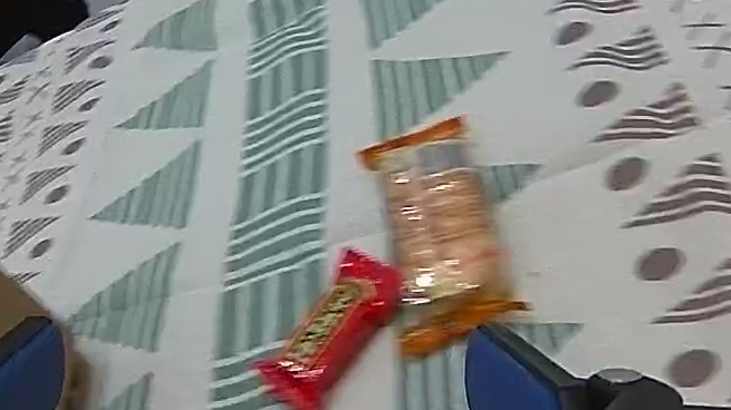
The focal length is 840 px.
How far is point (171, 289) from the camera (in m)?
0.40
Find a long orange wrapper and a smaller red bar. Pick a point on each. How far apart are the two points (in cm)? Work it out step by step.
Long orange wrapper: at (435, 230), depth ≈ 31.5 cm
Smaller red bar: at (330, 329), depth ≈ 31.4 cm
Offset in the image plane ≈ 5.6 cm
Depth offset = 31.5 − 31.4 = 0.1 cm
Distance = √(offset in the image plane² + depth offset²) = √(5.6² + 0.1²) = 5.6 cm
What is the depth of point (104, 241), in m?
0.46
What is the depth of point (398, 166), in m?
0.35
